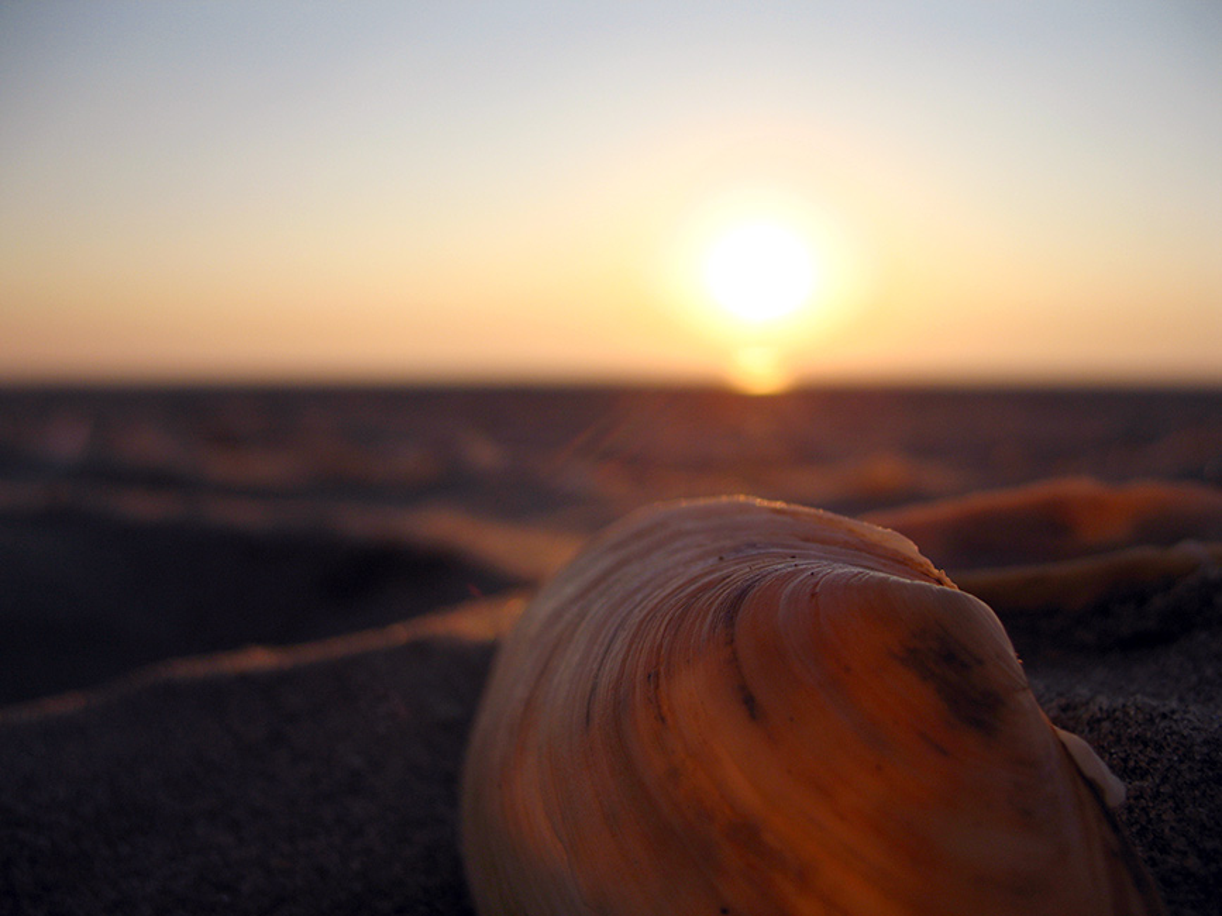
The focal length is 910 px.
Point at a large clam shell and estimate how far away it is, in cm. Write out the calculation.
Position in the image: (777, 736)
Opposite edges: (489, 696), (1115, 787)
Size in pixels = sqrt((1115 - 489)**2 + (787 - 696)**2) = 633 px
Real size ~ 5.8 cm
Distance = focal length * real size / size in pixels = 910 * 5.8 / 633 = 8.3 cm
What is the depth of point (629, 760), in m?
0.088
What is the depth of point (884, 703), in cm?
8.0
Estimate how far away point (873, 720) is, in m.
0.079
